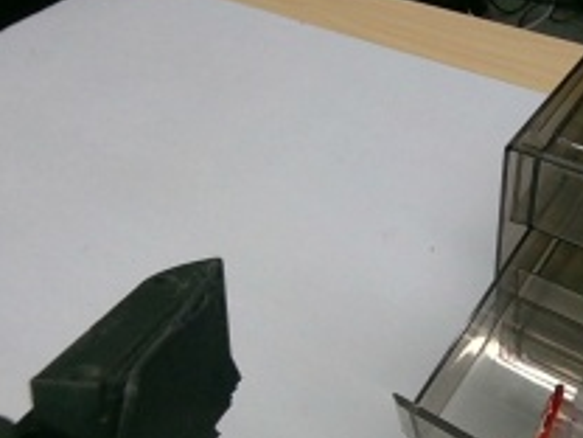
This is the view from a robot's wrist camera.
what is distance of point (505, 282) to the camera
Approximately 19.0 cm.

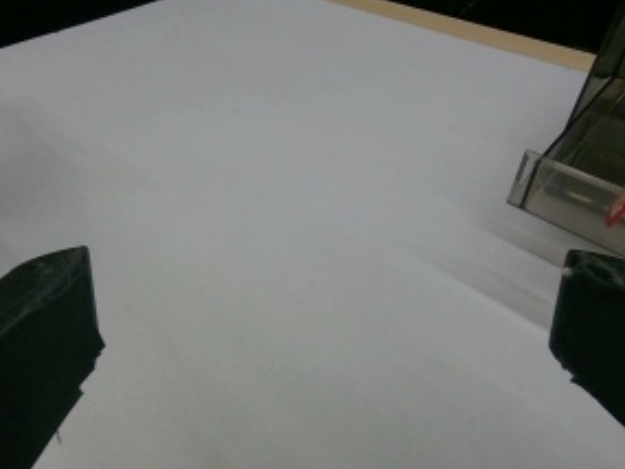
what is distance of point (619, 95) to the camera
Approximately 23.2 cm.

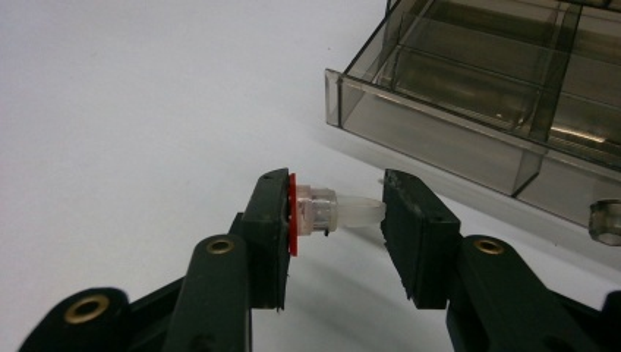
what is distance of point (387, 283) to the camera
Approximately 13.1 cm.

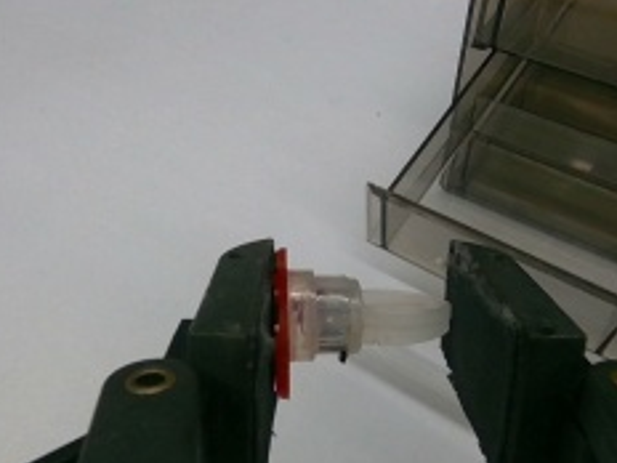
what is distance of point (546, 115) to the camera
Approximately 19.9 cm.

